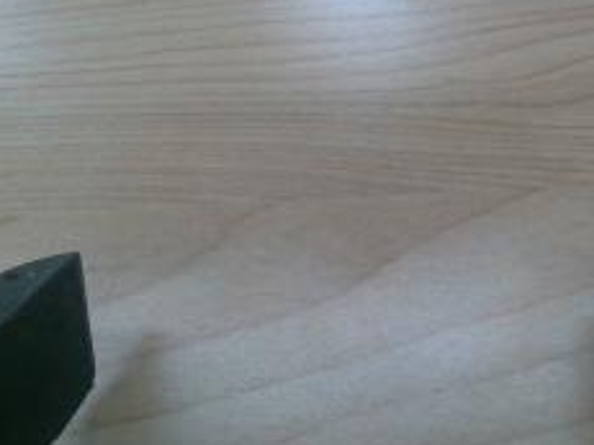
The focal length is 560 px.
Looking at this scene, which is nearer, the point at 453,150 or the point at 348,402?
the point at 348,402

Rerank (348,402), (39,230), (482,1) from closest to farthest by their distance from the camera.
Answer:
(348,402)
(39,230)
(482,1)

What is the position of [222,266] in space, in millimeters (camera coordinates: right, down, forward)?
(-15, 9, 111)

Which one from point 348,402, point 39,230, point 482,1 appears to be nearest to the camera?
point 348,402

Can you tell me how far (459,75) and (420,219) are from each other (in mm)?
40

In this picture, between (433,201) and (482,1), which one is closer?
(433,201)

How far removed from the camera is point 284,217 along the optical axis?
0.377ft

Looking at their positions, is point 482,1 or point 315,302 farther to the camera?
point 482,1

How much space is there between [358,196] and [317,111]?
0.02m

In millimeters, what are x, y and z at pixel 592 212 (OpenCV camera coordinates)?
(59, -2, 110)

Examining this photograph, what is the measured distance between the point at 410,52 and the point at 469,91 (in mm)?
18

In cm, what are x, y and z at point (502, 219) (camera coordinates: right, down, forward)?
(4.1, 0.0, 11.0)

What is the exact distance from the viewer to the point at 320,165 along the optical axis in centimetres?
12.0

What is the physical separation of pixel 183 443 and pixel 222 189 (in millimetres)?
51

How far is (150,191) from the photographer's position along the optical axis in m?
0.12

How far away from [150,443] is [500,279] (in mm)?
70

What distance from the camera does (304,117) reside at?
127 millimetres

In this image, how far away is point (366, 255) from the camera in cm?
10.9

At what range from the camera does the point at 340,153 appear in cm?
12.2

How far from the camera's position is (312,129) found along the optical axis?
0.410 feet

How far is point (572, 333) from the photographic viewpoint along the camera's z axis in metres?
0.10

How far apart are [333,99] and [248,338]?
0.192ft

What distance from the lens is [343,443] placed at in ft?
0.30
